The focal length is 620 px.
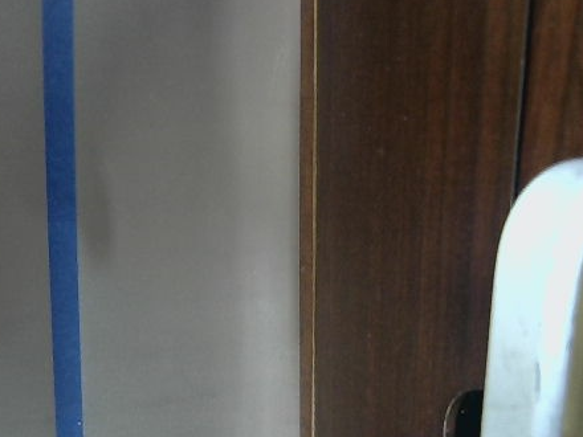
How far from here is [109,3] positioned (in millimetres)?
224

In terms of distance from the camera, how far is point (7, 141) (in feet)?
0.710

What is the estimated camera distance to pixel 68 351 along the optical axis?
0.237 m

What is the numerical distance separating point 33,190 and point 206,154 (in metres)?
0.067

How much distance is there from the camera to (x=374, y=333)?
22.2 centimetres

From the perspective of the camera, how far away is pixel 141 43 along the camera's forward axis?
23.1 centimetres

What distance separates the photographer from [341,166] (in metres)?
0.234

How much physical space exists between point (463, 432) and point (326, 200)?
10.2cm

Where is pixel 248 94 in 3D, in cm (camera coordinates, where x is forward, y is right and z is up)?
(25.2, -1.7, 5.0)

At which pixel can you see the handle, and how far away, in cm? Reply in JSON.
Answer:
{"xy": [521, 379], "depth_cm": 12.5}

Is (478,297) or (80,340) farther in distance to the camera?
(80,340)

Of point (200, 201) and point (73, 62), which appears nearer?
point (73, 62)

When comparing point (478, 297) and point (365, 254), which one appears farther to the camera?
point (365, 254)

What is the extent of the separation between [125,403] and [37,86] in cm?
12.9

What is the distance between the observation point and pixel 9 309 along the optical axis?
226mm

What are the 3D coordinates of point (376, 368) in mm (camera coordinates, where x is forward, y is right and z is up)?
(223, 31, -55)

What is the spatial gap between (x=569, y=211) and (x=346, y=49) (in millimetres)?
123

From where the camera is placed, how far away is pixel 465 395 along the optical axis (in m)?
0.184
